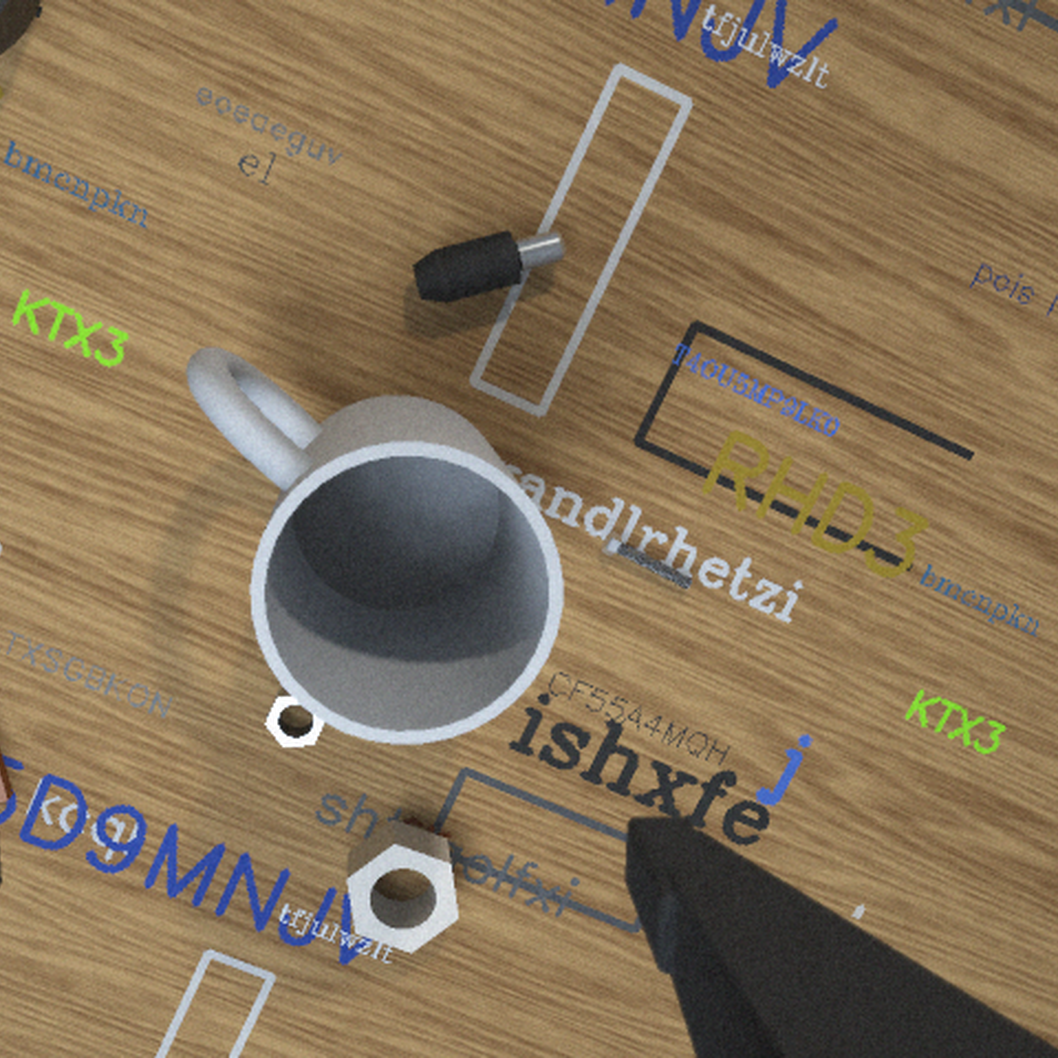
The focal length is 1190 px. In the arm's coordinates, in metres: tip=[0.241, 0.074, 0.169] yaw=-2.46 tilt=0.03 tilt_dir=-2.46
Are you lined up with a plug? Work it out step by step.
Plug: pixel (483, 265)
Going straight down, the gripper lands at: (344, 517)
Offset right in the image ~ 0.039 m
Offset up in the image ~ 0.072 m
Image right, in the arm's axes = (cos(yaw), sin(yaw)) = (cos(-2.46), sin(-2.46)) = (-0.777, -0.630)
Image up, in the arm's axes = (-sin(yaw), cos(yaw)) = (0.630, -0.777)
Move = offset right * image right + offset up * image up = 0.039 * (-0.777, -0.630) + 0.072 * (0.630, -0.777) = (0.015, -0.081) m
Goal = tip + move = (0.241, 0.074) + (0.015, -0.081) = (0.256, -0.007) m
Length of the move = sqrt(0.015**2 + (-0.081)**2) = 0.082 m
Lined up (within 0.02 m)? 0.082 >= 0.02, so no
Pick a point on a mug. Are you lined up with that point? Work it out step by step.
Mug: pixel (389, 558)
Going straight down, the gripper lands at: (344, 517)
Offset right in the image ~ 0.014 m
Offset up in the image ~ -0.013 m
Image right, in the arm's axes = (cos(yaw), sin(yaw)) = (cos(-2.46), sin(-2.46)) = (-0.777, -0.630)
Image up, in the arm's axes = (-sin(yaw), cos(yaw)) = (0.630, -0.777)
Move = offset right * image right + offset up * image up = 0.014 * (-0.777, -0.630) + (-0.013) * (0.630, -0.777) = (-0.019, 0.001) m
Goal = tip + move = (0.241, 0.074) + (-0.019, 0.001) = (0.222, 0.075) m
Length of the move = sqrt((-0.019)**2 + 0.001**2) = 0.019 m
Lined up (within 0.02 m)? 0.019 < 0.02, so yes
